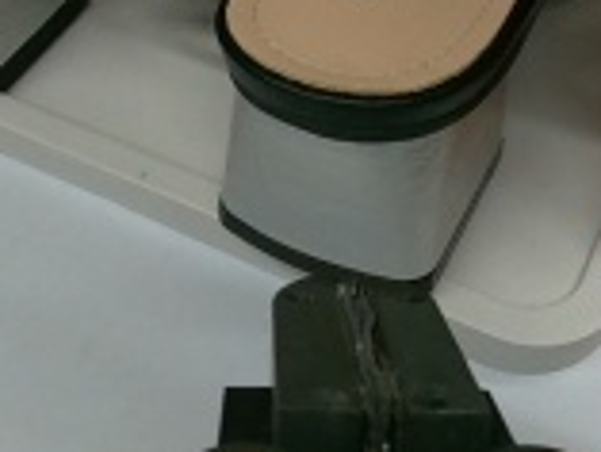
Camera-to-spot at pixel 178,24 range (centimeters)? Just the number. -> 23.3
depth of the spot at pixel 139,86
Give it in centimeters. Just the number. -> 21.9
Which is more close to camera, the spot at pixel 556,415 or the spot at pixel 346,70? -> spot at pixel 346,70
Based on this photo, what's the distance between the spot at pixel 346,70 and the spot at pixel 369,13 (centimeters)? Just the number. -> 1.6
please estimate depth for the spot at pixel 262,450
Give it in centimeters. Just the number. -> 7.0
